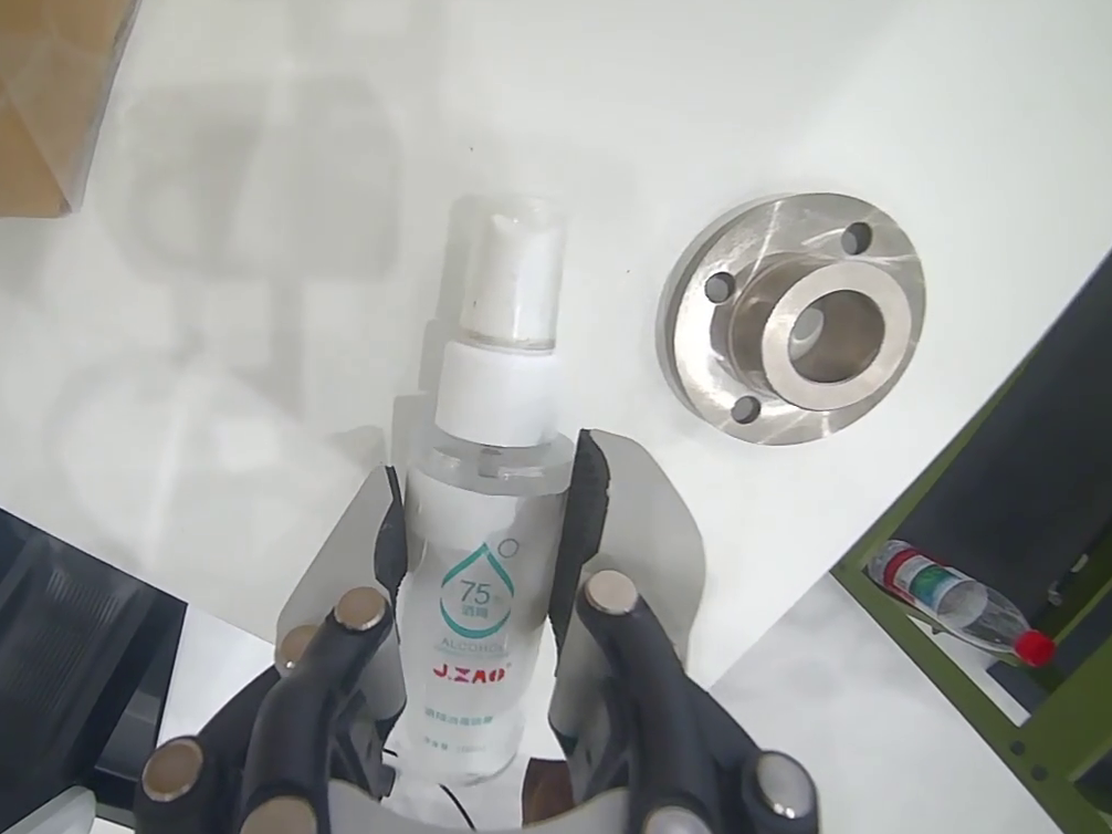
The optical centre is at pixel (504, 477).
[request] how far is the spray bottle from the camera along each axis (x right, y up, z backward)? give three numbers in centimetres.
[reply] (0.0, 0.1, -10.9)
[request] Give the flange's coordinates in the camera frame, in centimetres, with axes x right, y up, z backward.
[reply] (6.2, 3.3, -10.3)
